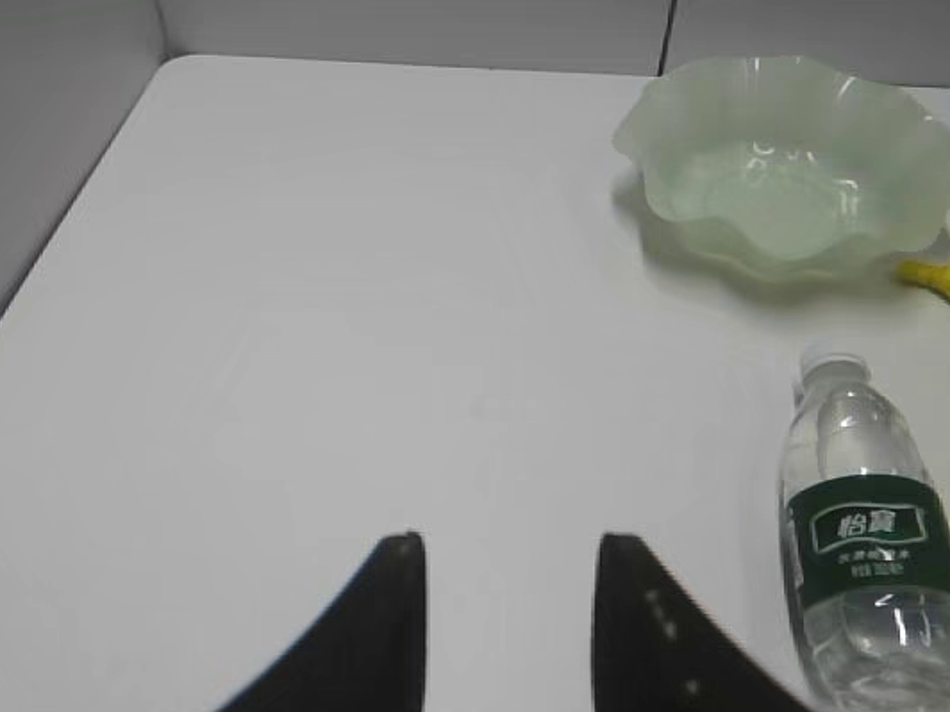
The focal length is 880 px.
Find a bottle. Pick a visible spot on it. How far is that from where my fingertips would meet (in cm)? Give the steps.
Where the fingertips would meet: pixel (505, 593), depth ≈ 12.0 cm
Bottle: pixel (872, 559), depth ≈ 35.2 cm
Ahead = object depth - fingertip depth = 35.2 - 12.0 = 23.2 cm
Right of the fingertips ≈ 15.0 cm
Down from the fingertips ≈ 4.7 cm
Total distance = sqrt(ahead^2 + right^2 + down^2) = sqrt(23.2^2 + 15.0^2 + 4.7^2) = 28.0 cm
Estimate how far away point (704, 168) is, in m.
0.61
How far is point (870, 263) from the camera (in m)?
0.54
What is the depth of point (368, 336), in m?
0.49
